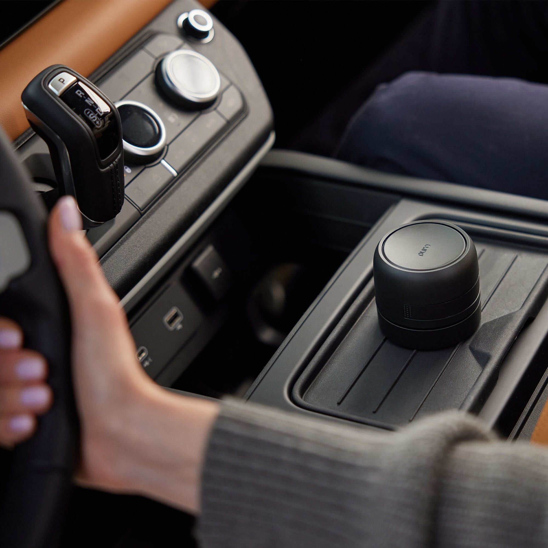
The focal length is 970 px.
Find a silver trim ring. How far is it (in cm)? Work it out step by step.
Pixel: (182, 91)
Opposite edges: (162, 59), (216, 96)
Size in the image = √((216 - 162)² + (96 - 59)²) = 65 px
Physical size ≈ 4.8 cm
Distance from the camera = focal length × physical size / size in the image = 970 × 4.8 / 65 = 71.6 cm
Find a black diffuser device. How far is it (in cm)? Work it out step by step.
Pixel: (427, 285)
Opposite edges: (423, 220), (430, 349)
Size in the image = √((430 - 423)² + (349 - 220)²) = 129 px
Physical size ≈ 7.8 cm
Distance from the camera = focal length × physical size / size in the image = 970 × 7.8 / 129 = 58.7 cm
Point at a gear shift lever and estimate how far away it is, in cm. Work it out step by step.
Pixel: (79, 140)
Opposite edges: (50, 66), (111, 218)
Size in the image = √((111 - 50)² + (218 - 66)²) = 164 px
Physical size ≈ 9.8 cm
Distance from the camera = focal length × physical size / size in the image = 970 × 9.8 / 164 = 58.0 cm
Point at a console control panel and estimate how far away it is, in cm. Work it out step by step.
Pixel: (165, 120)
Opposite edges: (99, 253), (208, 16)
Size in the image = √((208 - 99)² + (253 - 16)²) = 261 px
Physical size ≈ 18.8 cm
Distance from the camera = focal length × physical size / size in the image = 970 × 18.8 / 261 = 69.9 cm
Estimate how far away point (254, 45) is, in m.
0.93
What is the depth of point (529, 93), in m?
0.75
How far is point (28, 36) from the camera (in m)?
0.68
